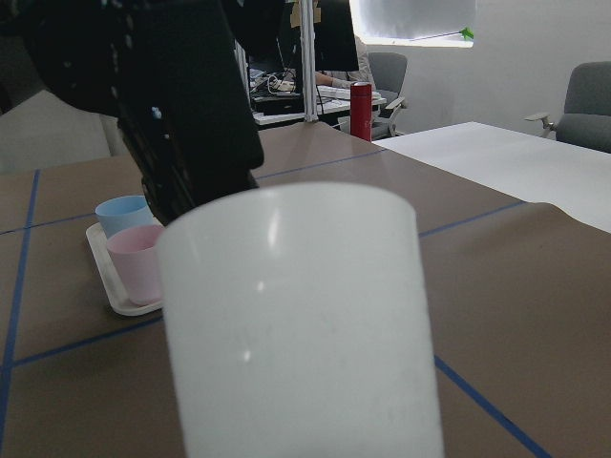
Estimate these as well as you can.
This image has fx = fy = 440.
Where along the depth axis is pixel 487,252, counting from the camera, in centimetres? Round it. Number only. 63
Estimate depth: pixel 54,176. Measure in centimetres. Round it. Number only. 107
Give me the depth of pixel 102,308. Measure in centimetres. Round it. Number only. 56
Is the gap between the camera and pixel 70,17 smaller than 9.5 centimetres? no
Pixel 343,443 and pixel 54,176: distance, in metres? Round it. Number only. 1.16
